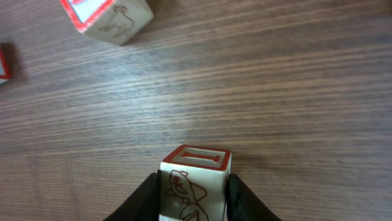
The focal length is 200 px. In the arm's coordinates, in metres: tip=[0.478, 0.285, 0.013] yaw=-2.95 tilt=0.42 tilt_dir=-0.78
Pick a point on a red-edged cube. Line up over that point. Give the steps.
Red-edged cube: at (196, 167)
Spot straight below the gripper: (193, 182)
Offset right in the picture ≈ 0.003 m
Offset up in the picture ≈ 0.012 m
Picture right, in the arm's axes = (cos(yaw), sin(yaw)) = (cos(-2.95), sin(-2.95)) = (-0.982, -0.190)
Picture up, in the arm's axes = (-sin(yaw), cos(yaw)) = (0.190, -0.982)
Move = offset right × picture right + offset up × picture up = 0.003 × (-0.982, -0.190) + 0.012 × (0.190, -0.982) = (-0.001, -0.012) m
New position = tip + move = (0.478, 0.285) + (-0.001, -0.012) = (0.477, 0.273) m
Length of the move = √((-0.001)² + (-0.012)²) = 0.012 m
Already lined up (within 0.02 m)? 0.012 < 0.02, so yes
